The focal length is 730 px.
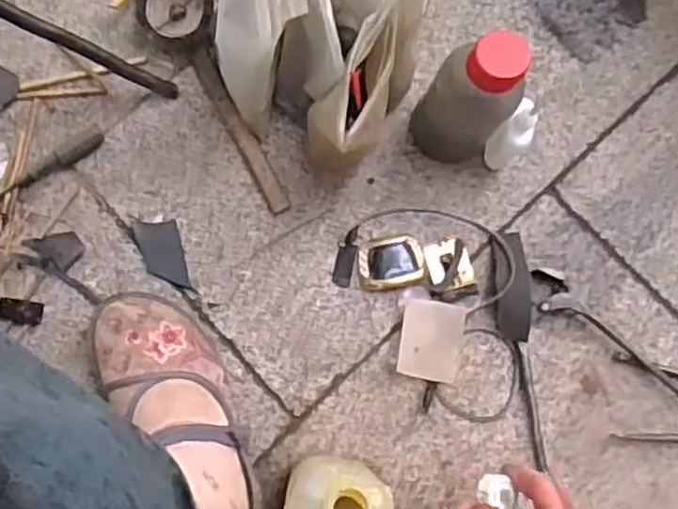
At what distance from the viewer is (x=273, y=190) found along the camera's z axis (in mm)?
639

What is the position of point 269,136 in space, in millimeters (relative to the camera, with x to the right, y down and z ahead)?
(-63, -106, 652)

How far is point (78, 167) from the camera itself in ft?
2.067

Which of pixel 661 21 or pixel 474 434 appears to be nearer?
pixel 474 434

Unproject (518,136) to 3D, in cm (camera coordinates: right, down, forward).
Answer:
(14.3, -9.5, 60.5)

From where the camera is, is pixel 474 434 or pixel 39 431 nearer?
pixel 39 431

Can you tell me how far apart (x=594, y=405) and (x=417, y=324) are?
0.163m

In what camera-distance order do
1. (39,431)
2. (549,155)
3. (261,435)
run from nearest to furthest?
(39,431) → (261,435) → (549,155)

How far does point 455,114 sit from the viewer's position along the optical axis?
581 mm

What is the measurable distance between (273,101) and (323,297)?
18.0cm

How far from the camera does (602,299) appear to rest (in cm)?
65.4

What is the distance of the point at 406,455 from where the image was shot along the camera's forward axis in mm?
620

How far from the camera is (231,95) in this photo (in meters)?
0.621

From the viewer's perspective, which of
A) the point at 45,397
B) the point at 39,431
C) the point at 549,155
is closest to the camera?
the point at 39,431

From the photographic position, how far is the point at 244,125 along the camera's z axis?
2.092 feet

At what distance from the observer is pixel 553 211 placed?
667 mm

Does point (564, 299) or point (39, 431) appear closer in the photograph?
point (39, 431)

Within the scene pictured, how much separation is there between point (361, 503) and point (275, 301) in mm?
227

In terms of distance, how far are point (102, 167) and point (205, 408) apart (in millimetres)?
238

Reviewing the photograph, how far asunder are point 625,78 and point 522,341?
0.266 m

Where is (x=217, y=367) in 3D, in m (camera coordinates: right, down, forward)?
(-0.098, 0.090, 0.579)

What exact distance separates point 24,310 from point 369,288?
29.7 cm

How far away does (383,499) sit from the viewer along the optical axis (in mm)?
474
